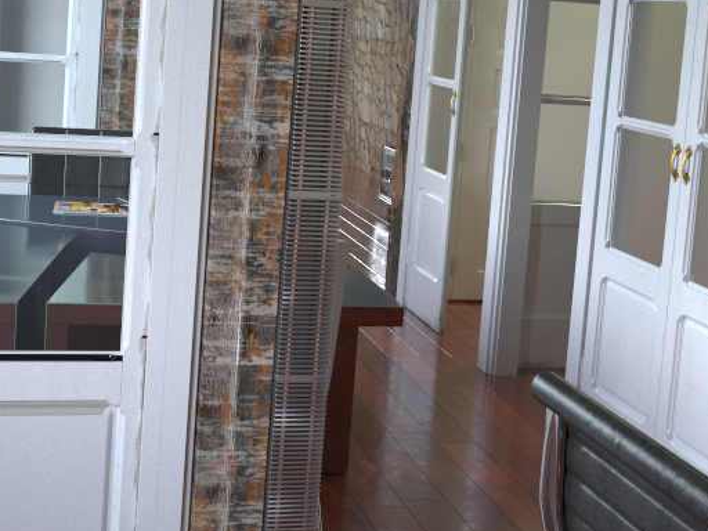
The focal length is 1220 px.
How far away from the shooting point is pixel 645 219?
4.04 m

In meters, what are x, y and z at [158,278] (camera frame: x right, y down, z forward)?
(-0.41, 0.03, 2.54)

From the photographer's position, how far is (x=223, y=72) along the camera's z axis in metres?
2.47

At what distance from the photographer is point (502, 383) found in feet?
16.9

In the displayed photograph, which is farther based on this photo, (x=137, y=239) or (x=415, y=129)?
(x=415, y=129)

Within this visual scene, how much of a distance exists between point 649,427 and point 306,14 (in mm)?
2104

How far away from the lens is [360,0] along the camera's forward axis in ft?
37.8

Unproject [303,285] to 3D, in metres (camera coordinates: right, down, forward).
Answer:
(-0.11, 0.04, 2.60)

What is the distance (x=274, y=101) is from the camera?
2513 mm

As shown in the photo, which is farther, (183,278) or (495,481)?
(495,481)

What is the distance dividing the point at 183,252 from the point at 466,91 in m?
3.93

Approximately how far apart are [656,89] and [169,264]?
2.04m

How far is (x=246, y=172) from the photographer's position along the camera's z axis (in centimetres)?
253

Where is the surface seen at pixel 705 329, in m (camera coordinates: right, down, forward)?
(1.04, 0.18, 3.71)

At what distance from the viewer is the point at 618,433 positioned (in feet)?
4.73

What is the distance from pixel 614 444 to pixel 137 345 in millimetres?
1356

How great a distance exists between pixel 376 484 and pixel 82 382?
1.61 metres

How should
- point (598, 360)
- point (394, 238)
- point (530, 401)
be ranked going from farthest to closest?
point (394, 238)
point (530, 401)
point (598, 360)

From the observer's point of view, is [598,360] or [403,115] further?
[403,115]

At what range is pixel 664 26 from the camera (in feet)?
12.8

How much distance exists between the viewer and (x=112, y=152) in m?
2.48

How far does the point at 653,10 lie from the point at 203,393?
2173 mm

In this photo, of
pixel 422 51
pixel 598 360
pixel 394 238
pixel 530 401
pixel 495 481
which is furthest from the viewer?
pixel 394 238
